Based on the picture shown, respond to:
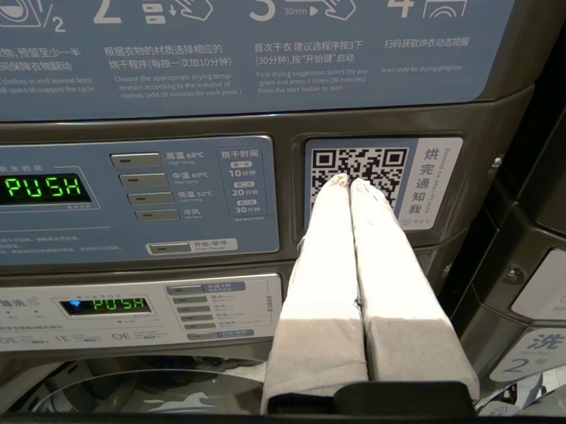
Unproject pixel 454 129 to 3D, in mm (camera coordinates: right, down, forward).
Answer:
(106, -51, 230)

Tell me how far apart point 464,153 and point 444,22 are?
9.2cm

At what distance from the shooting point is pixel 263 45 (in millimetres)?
188

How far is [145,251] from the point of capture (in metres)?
0.289

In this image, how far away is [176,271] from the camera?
0.309 meters

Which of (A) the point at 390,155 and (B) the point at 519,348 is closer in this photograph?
(A) the point at 390,155

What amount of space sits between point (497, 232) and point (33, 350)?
1.546 ft

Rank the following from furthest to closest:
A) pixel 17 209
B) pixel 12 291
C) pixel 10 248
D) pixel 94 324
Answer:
pixel 94 324
pixel 12 291
pixel 10 248
pixel 17 209

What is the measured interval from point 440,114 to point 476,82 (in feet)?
0.082

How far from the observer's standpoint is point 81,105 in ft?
0.682

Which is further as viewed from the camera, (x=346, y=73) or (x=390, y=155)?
(x=390, y=155)

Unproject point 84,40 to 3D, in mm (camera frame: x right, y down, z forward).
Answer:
(-91, -79, 186)

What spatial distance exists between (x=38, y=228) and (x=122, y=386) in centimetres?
34.8

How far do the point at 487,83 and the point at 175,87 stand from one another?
0.169m

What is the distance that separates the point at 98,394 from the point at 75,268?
1.105ft

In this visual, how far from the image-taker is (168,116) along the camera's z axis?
21.5cm

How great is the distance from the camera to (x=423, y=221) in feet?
0.943

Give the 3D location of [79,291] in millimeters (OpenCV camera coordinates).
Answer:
(-163, 64, 324)

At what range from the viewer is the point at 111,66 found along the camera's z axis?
0.638ft

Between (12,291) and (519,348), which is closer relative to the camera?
(12,291)

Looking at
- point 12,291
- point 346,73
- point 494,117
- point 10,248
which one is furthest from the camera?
point 12,291

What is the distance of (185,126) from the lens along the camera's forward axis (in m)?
0.218

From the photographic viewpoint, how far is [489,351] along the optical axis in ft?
1.509
